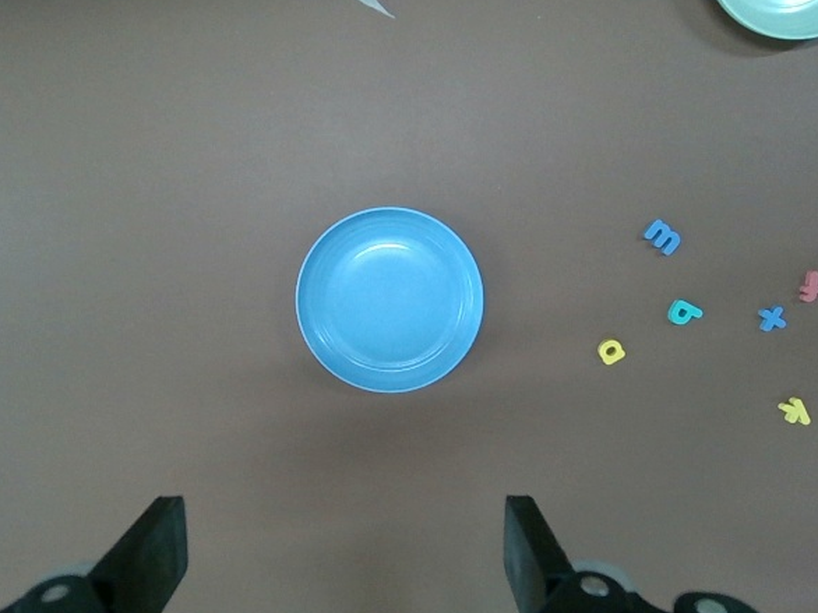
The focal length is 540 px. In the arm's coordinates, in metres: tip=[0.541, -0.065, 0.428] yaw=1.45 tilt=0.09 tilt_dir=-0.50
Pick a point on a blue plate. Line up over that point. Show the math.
Blue plate: pixel (391, 284)
Going straight down, the gripper lands at: (385, 292)
Offset right in the image ≈ 0.007 m
Offset up in the image ≈ 0.010 m
Image right, in the arm's axes = (cos(yaw), sin(yaw)) = (cos(1.45), sin(1.45)) = (0.121, 0.993)
Image up, in the arm's axes = (-sin(yaw), cos(yaw)) = (-0.993, 0.121)
Move = offset right × image right + offset up × image up = 0.007 × (0.121, 0.993) + 0.010 × (-0.993, 0.121) = (-0.009, 0.008) m
New position = tip + move = (0.541, -0.065) + (-0.009, 0.008) = (0.532, -0.057) m
Length of the move = √((-0.009)² + 0.008²) = 0.012 m
Lined up to begin with (within 0.02 m)? 0.012 < 0.02, so yes
